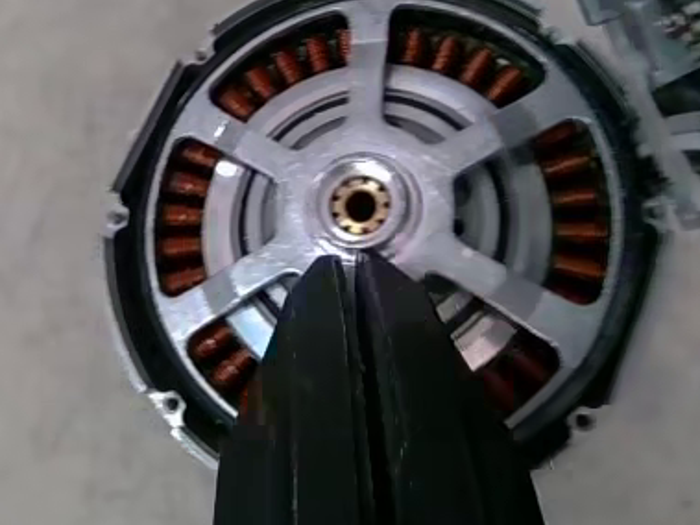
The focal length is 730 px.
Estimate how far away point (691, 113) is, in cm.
9.1
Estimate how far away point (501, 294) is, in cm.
10.6
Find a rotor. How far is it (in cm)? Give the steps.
Position in the image: (375, 200)
Edge pixels: (119, 219), (640, 202)
Apparent size = sqrt((640 - 119)**2 + (219 - 202)**2) = 521 px
Physical size ~ 8.4 cm
Distance = focal length * physical size / apparent size = 730 * 8.4 / 521 = 11.8 cm
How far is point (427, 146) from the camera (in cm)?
11.2
